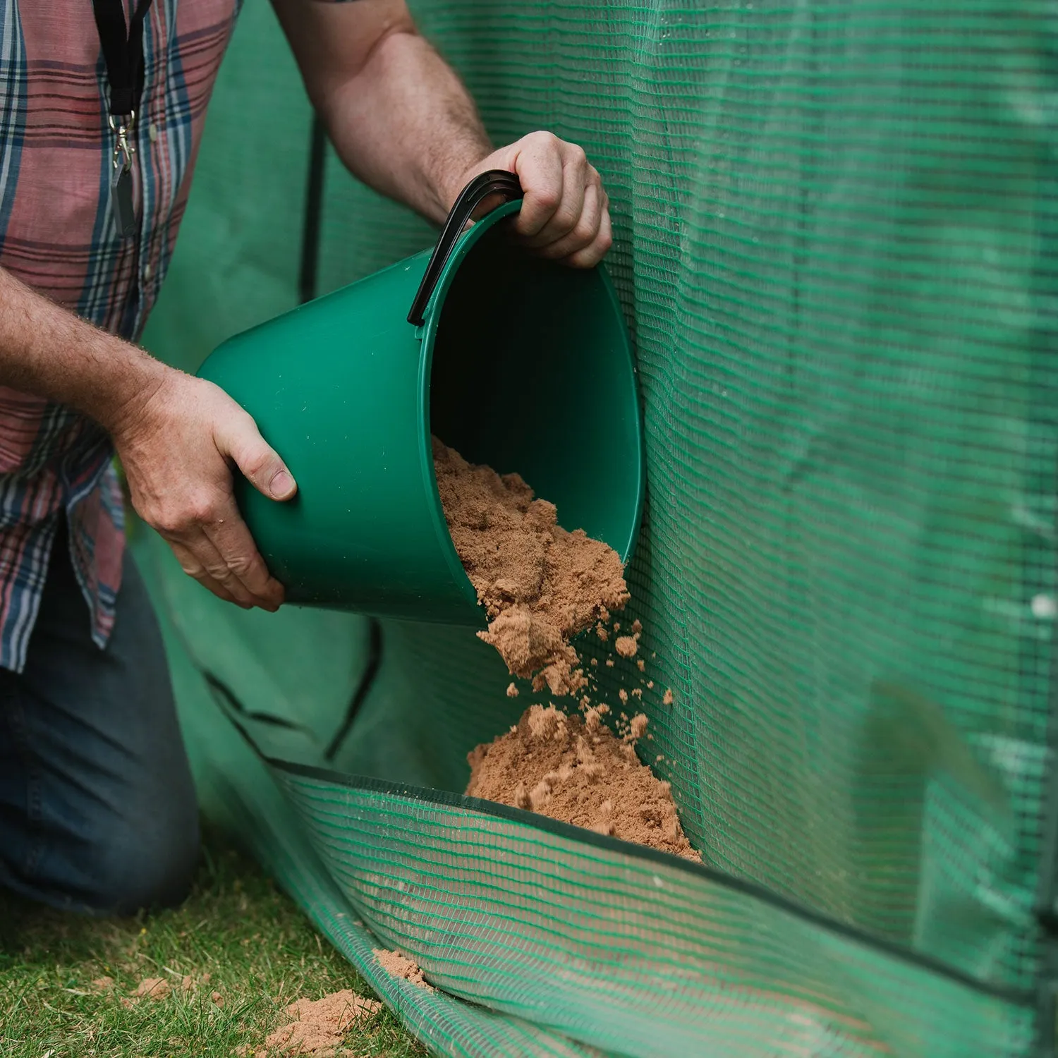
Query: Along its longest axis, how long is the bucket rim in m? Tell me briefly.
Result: Roughly 0.29 m at its longest.
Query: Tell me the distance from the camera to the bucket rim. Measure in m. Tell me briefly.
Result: Close to 1.28 m.
